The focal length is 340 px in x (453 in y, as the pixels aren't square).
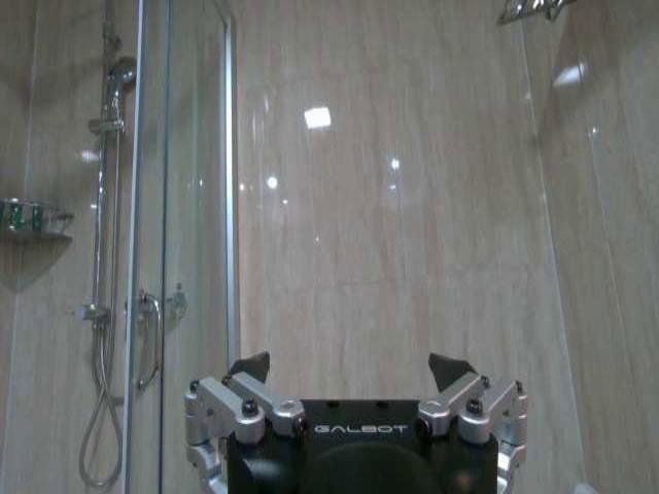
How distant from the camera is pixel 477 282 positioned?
3.615 ft

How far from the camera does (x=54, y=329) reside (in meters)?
1.243

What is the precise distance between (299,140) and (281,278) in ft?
1.251

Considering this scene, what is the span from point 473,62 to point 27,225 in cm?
162.2

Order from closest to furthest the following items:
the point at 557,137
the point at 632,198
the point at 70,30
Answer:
the point at 632,198 → the point at 557,137 → the point at 70,30

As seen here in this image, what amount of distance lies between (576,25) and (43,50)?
190.7cm

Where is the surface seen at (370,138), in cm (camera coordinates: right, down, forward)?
(13.1, -30.4, 119.5)

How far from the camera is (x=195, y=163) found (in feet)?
3.283

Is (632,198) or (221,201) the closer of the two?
(632,198)

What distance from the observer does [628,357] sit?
2.686 ft

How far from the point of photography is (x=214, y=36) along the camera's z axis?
1.189 metres

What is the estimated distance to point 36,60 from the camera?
53.21 inches

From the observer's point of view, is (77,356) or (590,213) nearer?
(590,213)

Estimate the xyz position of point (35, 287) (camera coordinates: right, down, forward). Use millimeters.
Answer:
(-1111, 101, 1237)

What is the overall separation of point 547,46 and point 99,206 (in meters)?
1.607

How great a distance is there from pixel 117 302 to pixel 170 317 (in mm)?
560

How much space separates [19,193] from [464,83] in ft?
5.518

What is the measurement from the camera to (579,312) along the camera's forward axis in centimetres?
98.3

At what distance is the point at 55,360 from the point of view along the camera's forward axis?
122.4cm

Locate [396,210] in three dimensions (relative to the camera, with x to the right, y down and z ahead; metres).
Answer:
(0.219, -0.107, 1.158)

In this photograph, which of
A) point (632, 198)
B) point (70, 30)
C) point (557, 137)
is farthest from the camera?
point (70, 30)

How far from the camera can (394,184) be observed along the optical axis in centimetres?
116.8

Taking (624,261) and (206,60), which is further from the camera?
(206,60)
